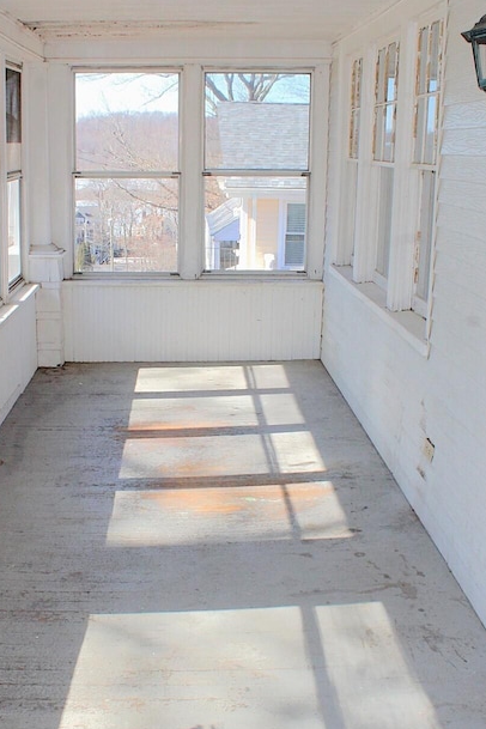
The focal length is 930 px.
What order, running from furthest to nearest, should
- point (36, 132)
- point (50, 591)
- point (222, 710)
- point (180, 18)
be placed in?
point (36, 132) > point (180, 18) > point (50, 591) > point (222, 710)

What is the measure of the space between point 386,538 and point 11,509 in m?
1.93

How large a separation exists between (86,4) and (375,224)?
2508mm

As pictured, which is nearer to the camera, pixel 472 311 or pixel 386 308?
pixel 472 311

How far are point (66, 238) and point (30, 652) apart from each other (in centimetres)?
503

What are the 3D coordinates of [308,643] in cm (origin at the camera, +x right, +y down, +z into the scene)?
(25, 108, 363)

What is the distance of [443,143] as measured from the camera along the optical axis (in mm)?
4441

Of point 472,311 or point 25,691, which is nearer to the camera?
point 25,691

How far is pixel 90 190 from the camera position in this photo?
7.96 meters

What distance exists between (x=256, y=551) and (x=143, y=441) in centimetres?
177

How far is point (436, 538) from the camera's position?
450cm

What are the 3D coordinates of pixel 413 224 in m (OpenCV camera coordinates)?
(0.98, -0.80, 5.40)

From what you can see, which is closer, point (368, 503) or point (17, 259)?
point (368, 503)

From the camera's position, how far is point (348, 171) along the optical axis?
7.54 m

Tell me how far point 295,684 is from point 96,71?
5886 millimetres

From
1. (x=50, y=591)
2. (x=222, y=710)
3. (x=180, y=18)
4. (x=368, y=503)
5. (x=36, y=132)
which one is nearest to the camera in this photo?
(x=222, y=710)

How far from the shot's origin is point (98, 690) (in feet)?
10.7

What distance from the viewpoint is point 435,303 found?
4.55 meters

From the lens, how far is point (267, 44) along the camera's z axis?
7.68 metres

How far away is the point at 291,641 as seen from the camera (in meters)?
3.65

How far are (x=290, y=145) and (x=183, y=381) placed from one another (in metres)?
2.28

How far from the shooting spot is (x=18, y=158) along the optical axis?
7.22 m

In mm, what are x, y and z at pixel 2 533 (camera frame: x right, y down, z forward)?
(-1183, 832, 4545)
